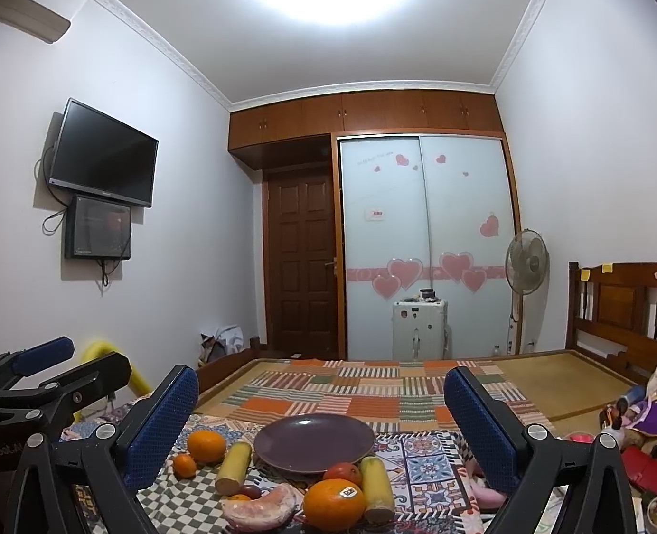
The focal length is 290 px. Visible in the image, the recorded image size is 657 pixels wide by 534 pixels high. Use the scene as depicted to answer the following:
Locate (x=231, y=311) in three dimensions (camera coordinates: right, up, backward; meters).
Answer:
(-0.883, -0.399, -2.554)

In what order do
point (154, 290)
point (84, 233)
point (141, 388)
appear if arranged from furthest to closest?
point (154, 290), point (141, 388), point (84, 233)

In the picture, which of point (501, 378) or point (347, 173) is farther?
point (347, 173)

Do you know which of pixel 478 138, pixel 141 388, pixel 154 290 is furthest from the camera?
pixel 478 138

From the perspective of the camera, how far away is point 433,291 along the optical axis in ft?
6.546

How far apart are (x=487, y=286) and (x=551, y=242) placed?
0.682 meters

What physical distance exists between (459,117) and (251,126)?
1.915 m

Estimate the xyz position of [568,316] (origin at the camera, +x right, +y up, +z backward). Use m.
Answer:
(1.432, -0.258, -1.295)

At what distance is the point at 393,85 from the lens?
7.424ft

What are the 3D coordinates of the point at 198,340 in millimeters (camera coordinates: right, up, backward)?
(-974, -538, -2003)

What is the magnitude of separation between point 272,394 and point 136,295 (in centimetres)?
99.9

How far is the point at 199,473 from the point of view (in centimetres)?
32.1

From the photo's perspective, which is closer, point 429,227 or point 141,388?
point 141,388

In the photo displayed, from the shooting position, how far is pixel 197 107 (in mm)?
2000

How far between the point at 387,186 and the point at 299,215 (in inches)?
42.92

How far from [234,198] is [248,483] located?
2703 mm

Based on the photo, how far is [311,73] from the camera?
2.152 m

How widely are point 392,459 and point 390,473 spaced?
39mm

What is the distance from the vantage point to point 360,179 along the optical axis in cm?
238.0

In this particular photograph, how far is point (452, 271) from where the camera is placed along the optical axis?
2186mm

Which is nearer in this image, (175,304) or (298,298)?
(175,304)

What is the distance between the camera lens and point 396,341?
193.4cm

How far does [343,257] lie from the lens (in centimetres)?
234.3
